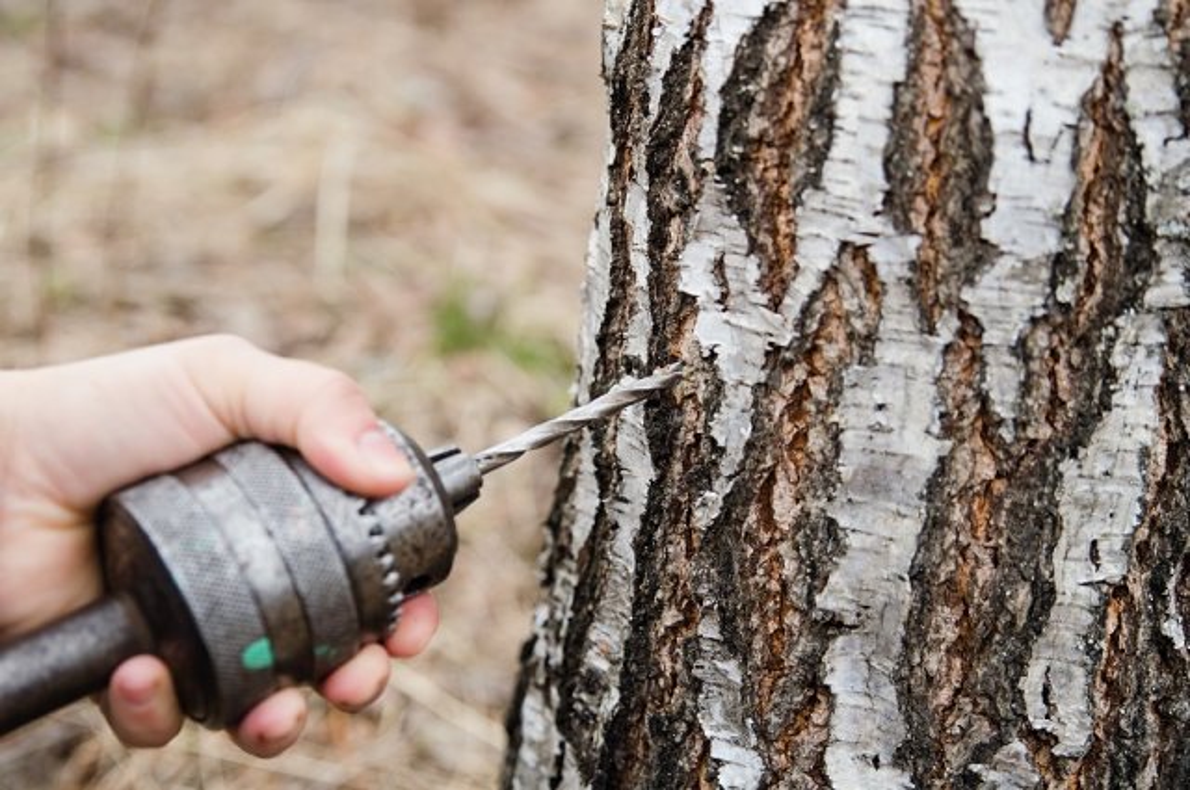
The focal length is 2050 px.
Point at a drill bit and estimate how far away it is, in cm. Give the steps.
Position in the image: (579, 417)
Edge pixels: (478, 465), (681, 368)
Size in the image = √((681 - 478)² + (465 - 368)²) = 225 px
True size ≈ 5.6 cm
Depth = focal length · true size / size in the image = 2050 · 5.6 / 225 = 51.0 cm
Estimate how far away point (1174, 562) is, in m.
0.50
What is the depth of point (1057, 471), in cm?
48.8
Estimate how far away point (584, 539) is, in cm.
55.6
